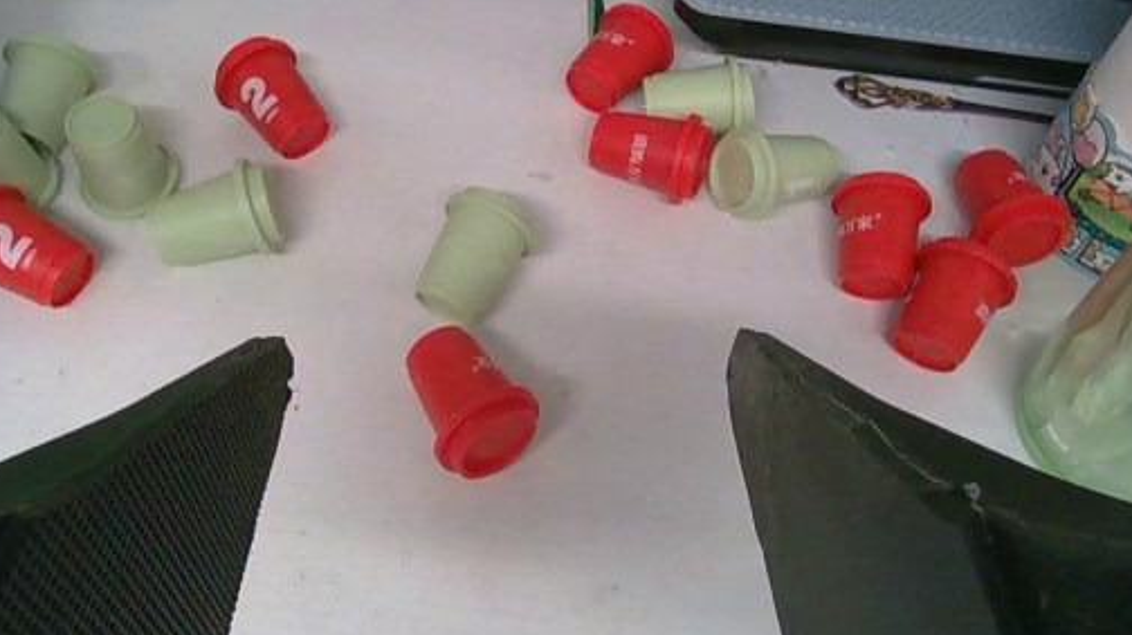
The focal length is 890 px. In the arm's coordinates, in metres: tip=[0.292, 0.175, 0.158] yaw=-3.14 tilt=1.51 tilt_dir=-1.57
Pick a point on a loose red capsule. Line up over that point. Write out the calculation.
Loose red capsule: at (470, 402)
Spot straight below the gripper: (477, 601)
Error right in the picture ≈ -0.003 m
Error up in the picture ≈ 0.050 m
Picture right, in the arm's axes = (cos(yaw), sin(yaw)) = (cos(-3.14), sin(-3.14)) = (-1.000, -0.002)
Picture up, in the arm's axes = (-sin(yaw), cos(yaw)) = (0.002, -1.000)
Move = error right × picture right + error up × picture up = -0.003 × (-1.000, -0.002) + 0.050 × (0.002, -1.000) = (0.003, -0.050) m
Target = tip + move = (0.292, 0.175) + (0.003, -0.050) = (0.295, 0.125) m
Distance to move = √(0.003² + (-0.050)²) = 0.050 m
Already lined up (within 0.02 m)? 0.050 ≥ 0.02, so no
